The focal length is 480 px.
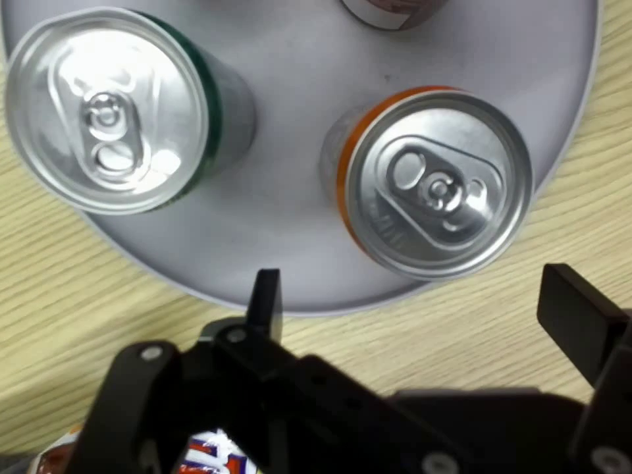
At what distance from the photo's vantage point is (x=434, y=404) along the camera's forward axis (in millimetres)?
95

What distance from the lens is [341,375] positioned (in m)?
0.095

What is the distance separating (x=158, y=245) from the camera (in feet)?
0.790

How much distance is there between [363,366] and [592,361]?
0.475ft

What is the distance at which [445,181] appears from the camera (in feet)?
0.466

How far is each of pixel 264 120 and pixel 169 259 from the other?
0.083m

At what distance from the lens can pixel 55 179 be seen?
0.133 meters

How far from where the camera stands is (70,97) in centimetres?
12.9

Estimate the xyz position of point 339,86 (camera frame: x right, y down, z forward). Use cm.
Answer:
(1.1, -7.3, 23.3)

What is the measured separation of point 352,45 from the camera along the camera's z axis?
0.230 m

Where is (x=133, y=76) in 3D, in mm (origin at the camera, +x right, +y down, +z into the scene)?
(-49, -43, 130)

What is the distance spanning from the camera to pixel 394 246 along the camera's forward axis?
0.483 feet

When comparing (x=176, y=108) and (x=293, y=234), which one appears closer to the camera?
(x=176, y=108)

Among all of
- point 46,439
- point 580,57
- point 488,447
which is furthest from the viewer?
point 46,439

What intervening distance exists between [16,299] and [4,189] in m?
0.056

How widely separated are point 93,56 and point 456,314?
20.8 cm

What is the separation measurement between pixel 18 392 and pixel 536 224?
287 mm

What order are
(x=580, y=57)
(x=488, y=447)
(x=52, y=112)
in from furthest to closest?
(x=580, y=57) > (x=52, y=112) > (x=488, y=447)

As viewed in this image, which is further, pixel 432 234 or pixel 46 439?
pixel 46 439

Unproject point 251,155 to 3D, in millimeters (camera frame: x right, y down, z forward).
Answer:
(-31, -40, 237)

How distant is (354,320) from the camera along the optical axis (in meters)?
0.258

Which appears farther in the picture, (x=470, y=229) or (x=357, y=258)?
(x=357, y=258)
